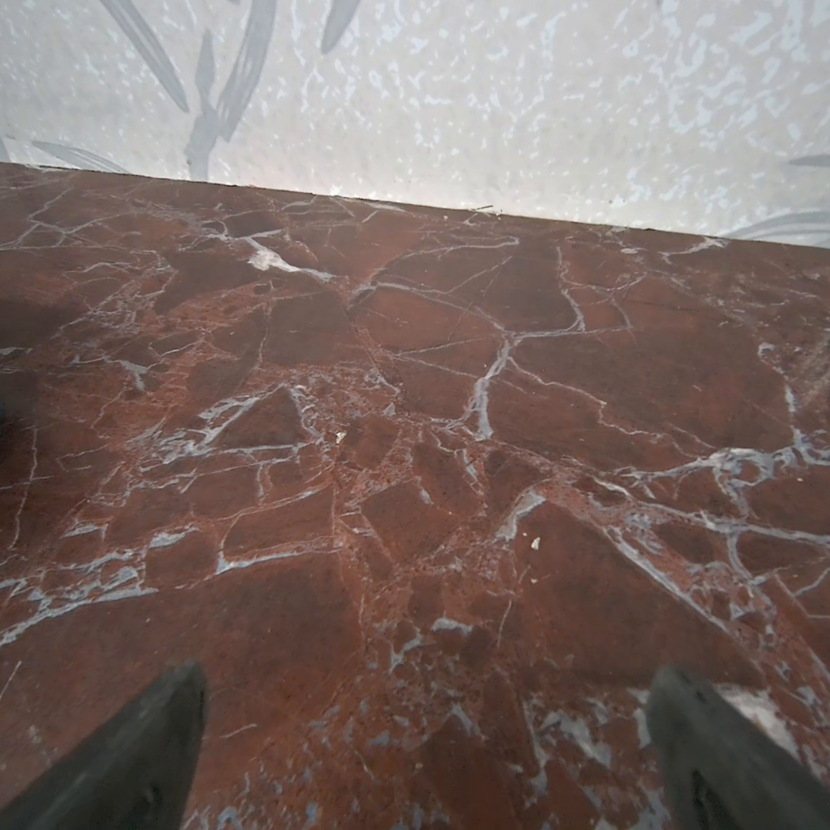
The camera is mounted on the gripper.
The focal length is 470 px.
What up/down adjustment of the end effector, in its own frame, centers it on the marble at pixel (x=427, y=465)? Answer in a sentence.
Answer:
The gripper's vertical error to the marble at pixel (x=427, y=465), expressed in its own frame, is 3.1 centimeters down.
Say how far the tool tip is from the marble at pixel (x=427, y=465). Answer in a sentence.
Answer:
The marble at pixel (x=427, y=465) is located 13.3 centimeters from the end effector's fingertips.
